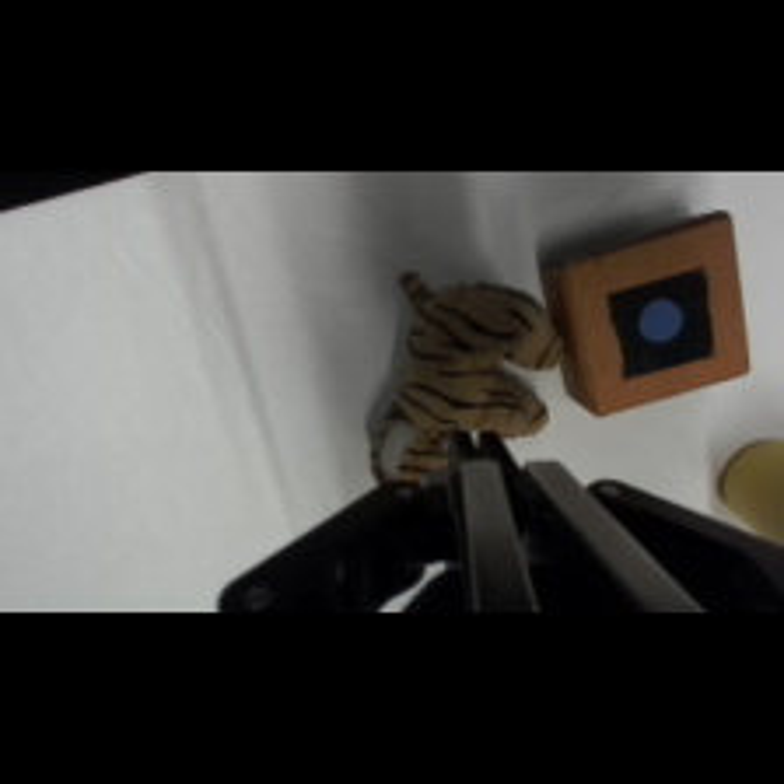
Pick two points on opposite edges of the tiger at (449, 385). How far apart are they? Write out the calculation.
Physical size ≈ 9.1 cm
Edges: (395, 375), (543, 404)
Apparent size = sqrt((543 - 395)^2 + (404 - 375)^2) = 151 px
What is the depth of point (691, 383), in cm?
23.6
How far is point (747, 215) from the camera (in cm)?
25.0
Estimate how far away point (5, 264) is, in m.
0.26
